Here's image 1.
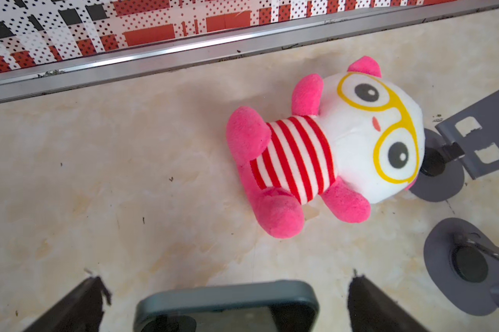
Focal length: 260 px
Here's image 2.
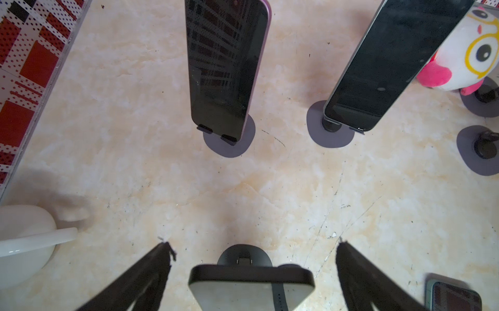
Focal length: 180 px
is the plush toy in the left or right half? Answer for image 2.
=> right
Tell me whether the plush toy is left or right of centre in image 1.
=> right
